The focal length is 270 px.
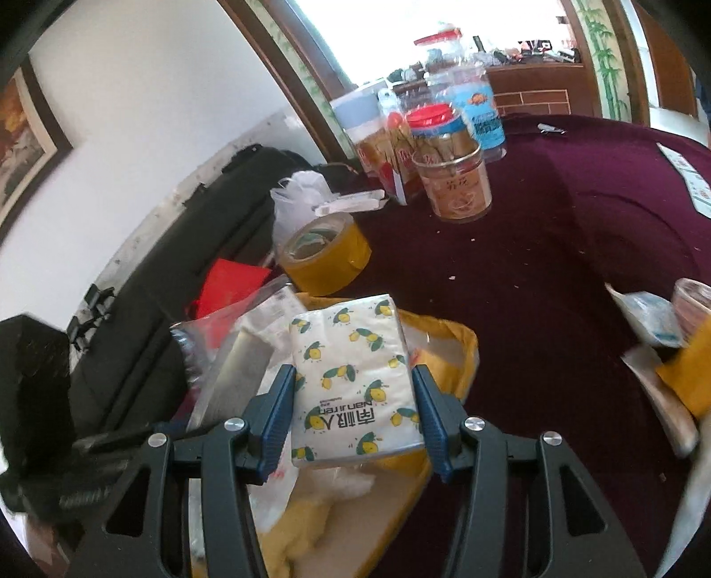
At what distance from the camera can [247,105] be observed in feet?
3.918

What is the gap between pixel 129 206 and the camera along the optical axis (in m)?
0.898

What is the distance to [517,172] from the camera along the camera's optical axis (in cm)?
31.9

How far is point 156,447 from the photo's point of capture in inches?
2.29

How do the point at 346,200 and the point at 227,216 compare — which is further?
the point at 227,216

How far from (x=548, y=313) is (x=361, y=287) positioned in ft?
0.659

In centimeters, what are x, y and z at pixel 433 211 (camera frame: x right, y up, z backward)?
(10.4, 11.6, -34.2)

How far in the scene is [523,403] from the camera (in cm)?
15.5

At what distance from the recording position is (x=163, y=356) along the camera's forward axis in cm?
89.4

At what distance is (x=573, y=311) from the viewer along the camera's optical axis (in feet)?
0.566

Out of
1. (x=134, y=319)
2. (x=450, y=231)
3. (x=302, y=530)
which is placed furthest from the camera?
(x=134, y=319)

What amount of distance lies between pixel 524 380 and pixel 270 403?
17.1cm

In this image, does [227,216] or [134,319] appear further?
[227,216]

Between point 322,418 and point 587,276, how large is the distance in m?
0.247

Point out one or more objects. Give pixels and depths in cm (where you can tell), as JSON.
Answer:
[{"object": "tissue pack", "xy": [355, 377], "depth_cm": 10.7}, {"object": "grey box", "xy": [240, 373]}]

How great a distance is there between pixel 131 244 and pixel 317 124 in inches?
47.88

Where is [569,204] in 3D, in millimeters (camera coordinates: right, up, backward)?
(258, 114, -238)

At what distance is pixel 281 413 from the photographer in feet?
0.302
